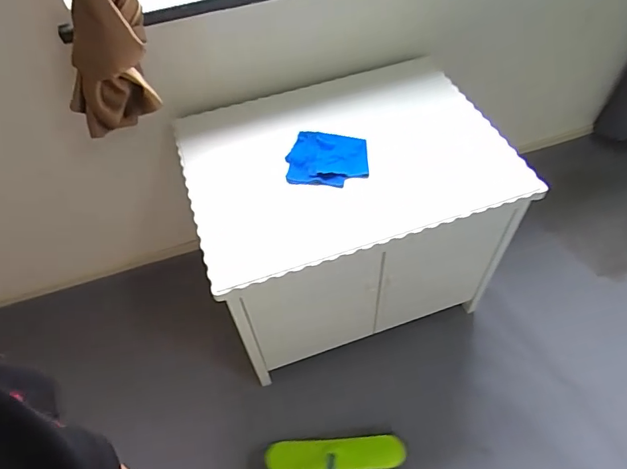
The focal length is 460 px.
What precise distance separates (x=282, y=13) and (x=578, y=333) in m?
1.222

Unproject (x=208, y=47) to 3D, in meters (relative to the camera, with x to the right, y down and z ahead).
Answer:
(-0.275, -0.489, 1.193)

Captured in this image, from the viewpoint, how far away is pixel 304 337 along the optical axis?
4.243 ft

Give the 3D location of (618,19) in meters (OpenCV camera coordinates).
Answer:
(1.013, -0.716, 1.519)

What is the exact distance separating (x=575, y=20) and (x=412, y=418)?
138.8cm

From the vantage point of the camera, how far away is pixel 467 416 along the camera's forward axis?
122.6cm

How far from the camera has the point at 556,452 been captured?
3.717 ft

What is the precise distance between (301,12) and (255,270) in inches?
26.57

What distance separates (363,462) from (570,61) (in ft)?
4.951

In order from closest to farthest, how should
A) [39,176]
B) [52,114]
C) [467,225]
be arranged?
[467,225] < [52,114] < [39,176]

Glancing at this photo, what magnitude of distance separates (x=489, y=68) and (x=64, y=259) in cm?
173.2

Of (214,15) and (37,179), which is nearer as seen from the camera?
(214,15)

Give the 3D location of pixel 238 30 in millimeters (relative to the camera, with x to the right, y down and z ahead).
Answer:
(-192, -523, 1168)

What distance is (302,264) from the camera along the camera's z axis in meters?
0.958

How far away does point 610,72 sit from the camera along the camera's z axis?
1664mm

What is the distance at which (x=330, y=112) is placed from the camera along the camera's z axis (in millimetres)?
1241

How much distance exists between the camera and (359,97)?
129.3cm

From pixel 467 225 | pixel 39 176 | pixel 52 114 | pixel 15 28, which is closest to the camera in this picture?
pixel 467 225

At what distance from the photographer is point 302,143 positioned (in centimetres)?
113.7

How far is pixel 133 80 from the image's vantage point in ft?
3.454

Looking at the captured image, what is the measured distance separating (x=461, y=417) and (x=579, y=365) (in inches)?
14.75

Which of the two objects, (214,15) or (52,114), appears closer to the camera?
(214,15)

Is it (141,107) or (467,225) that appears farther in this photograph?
(141,107)
